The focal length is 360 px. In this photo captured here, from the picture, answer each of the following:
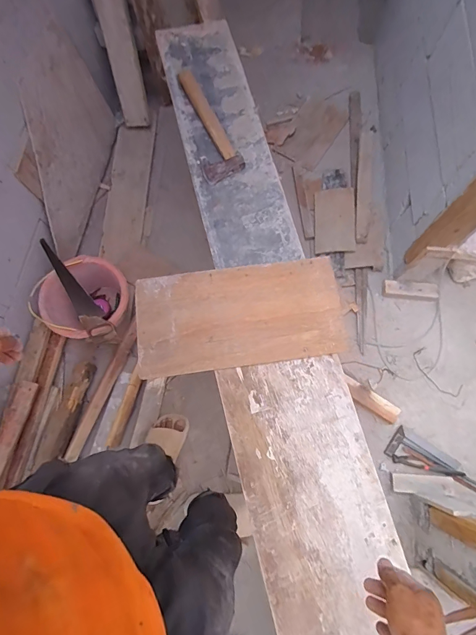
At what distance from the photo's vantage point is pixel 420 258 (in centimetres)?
119.4

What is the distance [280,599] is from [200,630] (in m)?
0.210

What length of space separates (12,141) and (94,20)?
2.128 feet

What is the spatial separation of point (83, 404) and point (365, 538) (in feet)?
3.362

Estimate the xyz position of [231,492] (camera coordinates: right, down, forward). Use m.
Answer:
(-0.022, 0.595, 1.223)

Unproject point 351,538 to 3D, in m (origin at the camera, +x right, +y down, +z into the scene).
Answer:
(0.202, 0.393, 0.642)

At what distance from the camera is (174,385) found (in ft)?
4.536

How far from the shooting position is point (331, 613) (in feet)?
2.019

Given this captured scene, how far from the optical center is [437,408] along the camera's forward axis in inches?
50.06

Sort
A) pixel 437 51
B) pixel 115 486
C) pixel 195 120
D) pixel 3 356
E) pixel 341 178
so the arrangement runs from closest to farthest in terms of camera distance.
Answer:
1. pixel 115 486
2. pixel 3 356
3. pixel 195 120
4. pixel 437 51
5. pixel 341 178

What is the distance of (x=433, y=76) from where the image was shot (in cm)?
123.0

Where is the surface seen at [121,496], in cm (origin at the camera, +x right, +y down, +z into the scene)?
(-17.6, 27.0, 54.5)

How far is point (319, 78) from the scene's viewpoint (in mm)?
1663

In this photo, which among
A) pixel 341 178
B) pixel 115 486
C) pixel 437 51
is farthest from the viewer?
pixel 341 178

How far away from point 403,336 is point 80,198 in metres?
1.371

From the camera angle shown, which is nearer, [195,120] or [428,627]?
[428,627]

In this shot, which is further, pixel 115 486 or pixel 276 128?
pixel 276 128

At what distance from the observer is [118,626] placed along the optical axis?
10.37 inches

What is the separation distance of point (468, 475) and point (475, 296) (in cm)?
65.8

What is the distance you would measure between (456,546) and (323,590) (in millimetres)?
533

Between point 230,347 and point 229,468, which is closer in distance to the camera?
point 230,347

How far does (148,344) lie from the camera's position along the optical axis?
73.9 cm

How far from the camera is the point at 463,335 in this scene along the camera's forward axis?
136.5cm
